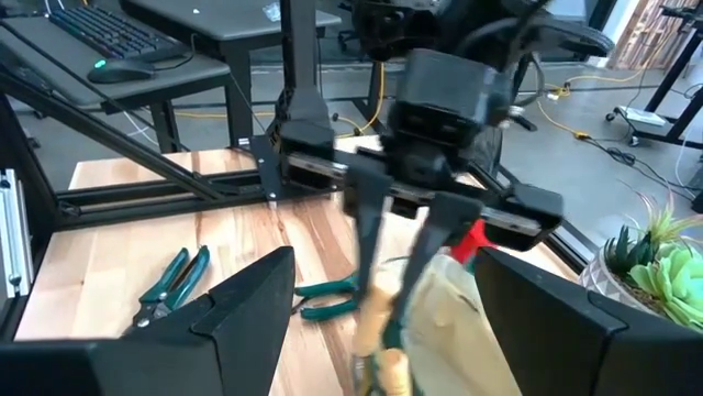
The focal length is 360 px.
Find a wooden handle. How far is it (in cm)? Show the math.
Position in the image: (393, 375)
Opposite edges: (379, 373), (407, 371)
Apparent size = sqrt((407 - 379)^2 + (373 - 371)^2) = 28 px
Actual size: about 1.9 cm
Depth = focal length * actual size / apparent size = 360 * 1.9 / 28 = 24.4 cm
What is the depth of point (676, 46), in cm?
436.9
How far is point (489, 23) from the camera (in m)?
0.218
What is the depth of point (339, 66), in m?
3.854
